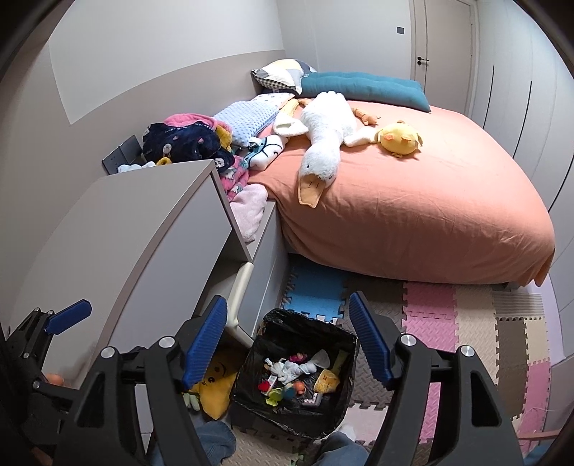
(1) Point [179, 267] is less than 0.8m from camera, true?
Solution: Yes.
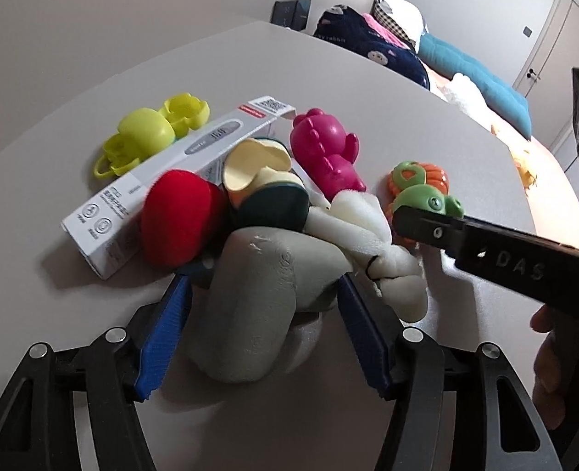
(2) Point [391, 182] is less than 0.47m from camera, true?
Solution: Yes.
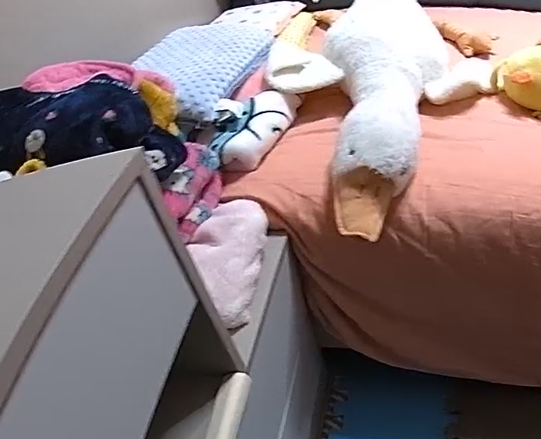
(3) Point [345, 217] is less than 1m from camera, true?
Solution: Yes.
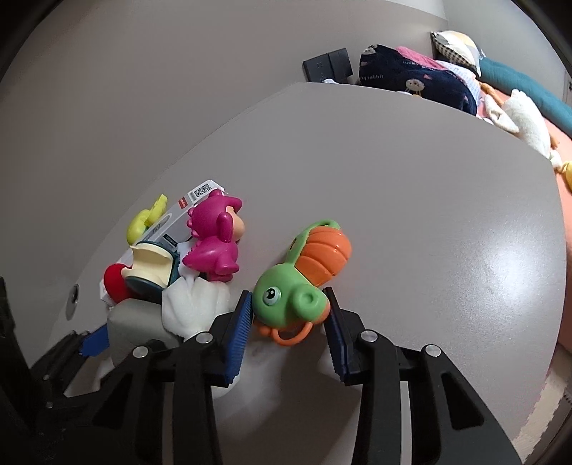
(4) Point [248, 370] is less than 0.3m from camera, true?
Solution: Yes.
